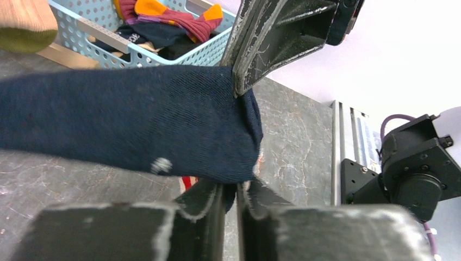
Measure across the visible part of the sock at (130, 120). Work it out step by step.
Physical size ~ 3.4 cm
Endpoints: (129, 169), (132, 68)
Size in pixels = sqrt((132 - 129)**2 + (169 - 68)**2) = 101 px
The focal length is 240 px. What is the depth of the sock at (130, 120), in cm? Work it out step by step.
Distance from the camera = focal length * physical size / size in pixels = 240 * 3.4 / 101 = 8.1 cm
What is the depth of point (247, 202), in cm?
7.9
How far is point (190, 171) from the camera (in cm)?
8.7
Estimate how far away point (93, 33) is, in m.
0.310
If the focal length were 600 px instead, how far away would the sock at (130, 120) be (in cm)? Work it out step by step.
Distance from the camera = focal length * physical size / size in pixels = 600 * 3.4 / 101 = 20.2 cm
